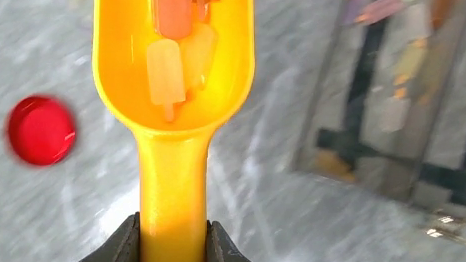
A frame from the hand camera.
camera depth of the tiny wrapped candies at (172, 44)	6 in
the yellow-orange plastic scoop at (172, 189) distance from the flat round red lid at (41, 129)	11 in
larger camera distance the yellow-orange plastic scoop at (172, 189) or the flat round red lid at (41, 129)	The flat round red lid
